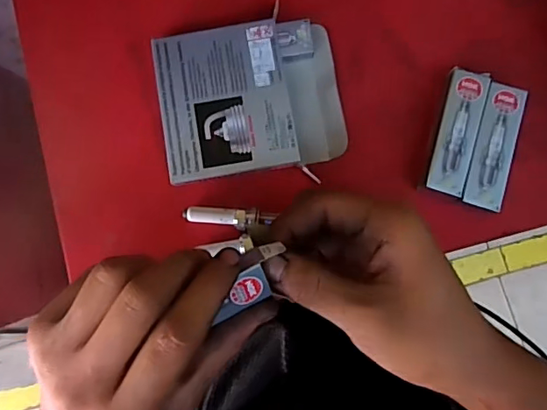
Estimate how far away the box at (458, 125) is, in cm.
33.9
